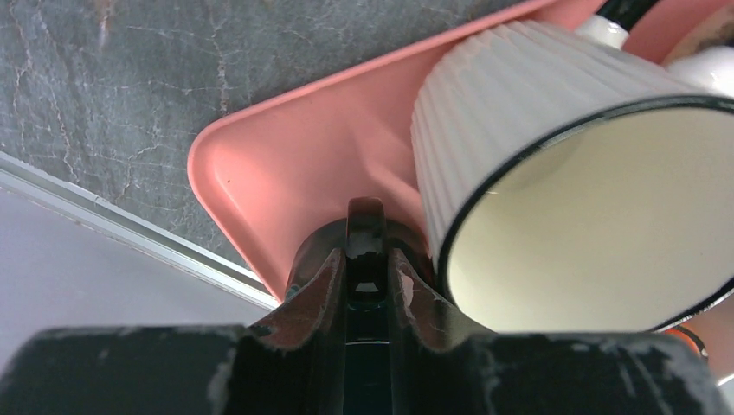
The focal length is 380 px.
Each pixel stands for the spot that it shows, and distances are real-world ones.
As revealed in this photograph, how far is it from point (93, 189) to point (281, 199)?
0.335 feet

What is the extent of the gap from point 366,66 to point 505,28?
0.179 feet

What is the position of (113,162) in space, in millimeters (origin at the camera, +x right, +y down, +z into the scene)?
(-134, -24, 191)

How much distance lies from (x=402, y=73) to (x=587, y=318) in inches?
4.69

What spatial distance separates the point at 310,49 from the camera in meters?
0.16

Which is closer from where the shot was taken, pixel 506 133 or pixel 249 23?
pixel 506 133

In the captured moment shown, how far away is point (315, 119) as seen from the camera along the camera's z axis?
174 millimetres

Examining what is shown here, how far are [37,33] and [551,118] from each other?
7.93 inches

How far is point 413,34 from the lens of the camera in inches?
6.16

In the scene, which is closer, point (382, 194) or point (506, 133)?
point (506, 133)

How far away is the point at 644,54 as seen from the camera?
0.16 m

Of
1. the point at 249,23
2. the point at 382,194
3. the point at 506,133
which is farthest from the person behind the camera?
the point at 382,194

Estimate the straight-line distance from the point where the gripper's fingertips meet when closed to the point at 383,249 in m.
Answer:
0.01

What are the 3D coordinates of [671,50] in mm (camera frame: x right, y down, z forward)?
(126, -67, 157)

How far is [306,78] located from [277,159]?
0.142 feet

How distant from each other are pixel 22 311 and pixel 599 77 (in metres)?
0.30

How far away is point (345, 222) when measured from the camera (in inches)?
8.00

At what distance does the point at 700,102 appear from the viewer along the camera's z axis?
0.250 ft

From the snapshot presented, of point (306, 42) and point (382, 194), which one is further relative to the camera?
point (382, 194)

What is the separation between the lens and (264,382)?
0.05 m

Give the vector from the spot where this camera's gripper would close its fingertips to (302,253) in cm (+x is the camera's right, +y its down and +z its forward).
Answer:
(-3.7, 0.6, 5.8)

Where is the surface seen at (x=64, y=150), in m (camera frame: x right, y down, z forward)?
(-0.155, -0.030, 0.187)

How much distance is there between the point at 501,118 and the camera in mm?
102

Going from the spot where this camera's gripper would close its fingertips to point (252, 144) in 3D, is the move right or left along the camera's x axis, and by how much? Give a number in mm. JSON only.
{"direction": "left", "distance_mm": 57}

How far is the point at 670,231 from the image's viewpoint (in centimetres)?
12.4

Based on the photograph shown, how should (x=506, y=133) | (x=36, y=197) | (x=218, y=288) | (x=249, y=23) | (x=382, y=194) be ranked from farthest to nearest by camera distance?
(x=218, y=288) > (x=36, y=197) > (x=382, y=194) > (x=249, y=23) > (x=506, y=133)

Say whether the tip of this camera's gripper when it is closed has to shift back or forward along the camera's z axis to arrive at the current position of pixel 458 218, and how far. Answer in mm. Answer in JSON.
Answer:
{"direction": "back", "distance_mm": 52}
